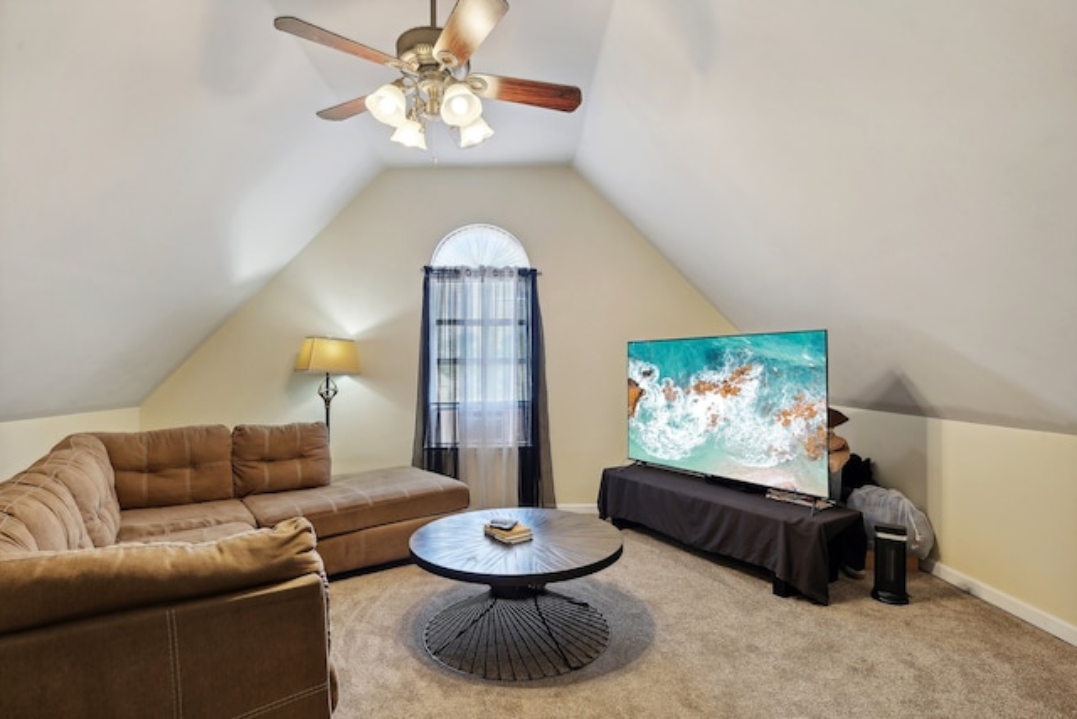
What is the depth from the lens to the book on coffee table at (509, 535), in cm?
258.4
